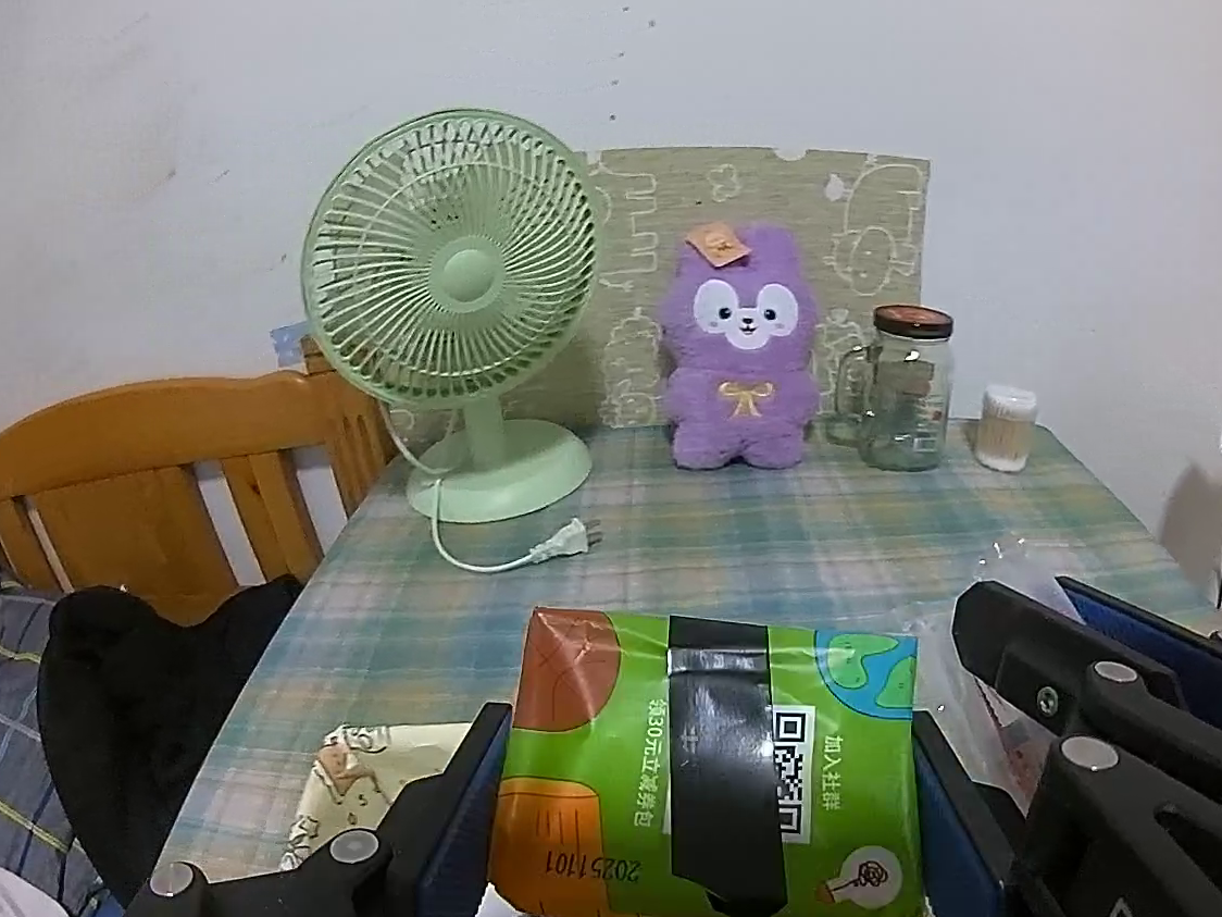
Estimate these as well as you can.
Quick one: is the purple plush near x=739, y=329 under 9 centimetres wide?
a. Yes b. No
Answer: b
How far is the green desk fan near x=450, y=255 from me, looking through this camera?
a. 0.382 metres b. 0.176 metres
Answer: a
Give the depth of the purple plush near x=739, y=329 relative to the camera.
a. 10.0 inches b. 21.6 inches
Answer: b
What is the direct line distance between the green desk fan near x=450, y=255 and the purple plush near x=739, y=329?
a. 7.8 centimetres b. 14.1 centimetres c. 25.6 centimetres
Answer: c
